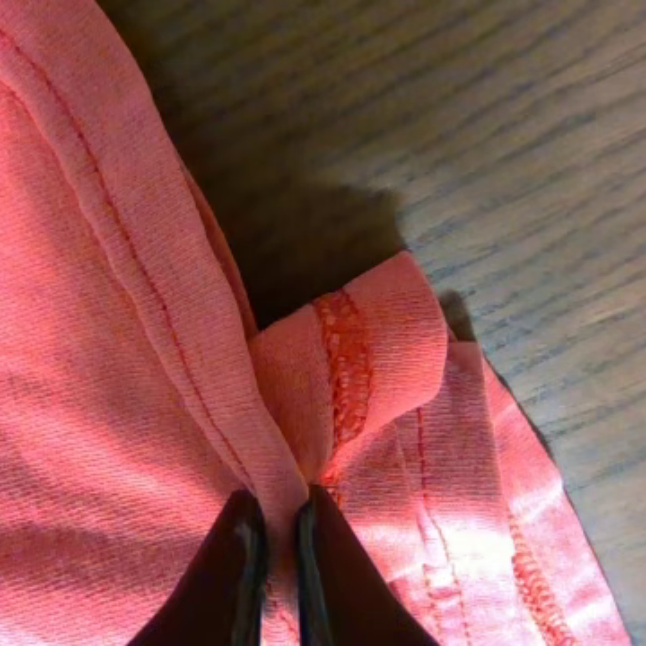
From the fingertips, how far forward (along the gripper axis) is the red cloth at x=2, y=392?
0.7 in.
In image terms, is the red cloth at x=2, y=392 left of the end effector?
Yes.
